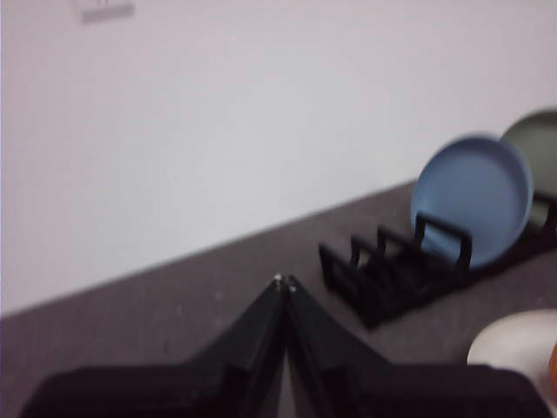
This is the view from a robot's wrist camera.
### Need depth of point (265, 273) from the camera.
0.699 meters, roughly.

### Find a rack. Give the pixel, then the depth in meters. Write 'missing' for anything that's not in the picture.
(383, 279), 0.566 meters

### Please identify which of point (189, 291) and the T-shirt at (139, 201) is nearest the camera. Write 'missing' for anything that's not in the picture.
missing

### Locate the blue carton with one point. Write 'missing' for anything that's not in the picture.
missing

